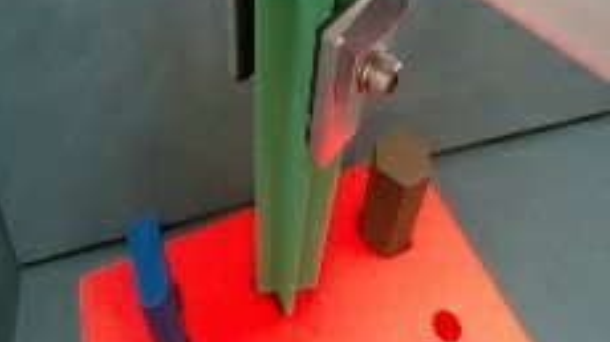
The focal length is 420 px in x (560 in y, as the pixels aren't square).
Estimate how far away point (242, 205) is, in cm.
33.6
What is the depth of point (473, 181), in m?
0.348
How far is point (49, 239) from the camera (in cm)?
30.8
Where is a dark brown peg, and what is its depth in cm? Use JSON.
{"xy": [399, 178], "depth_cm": 21.8}
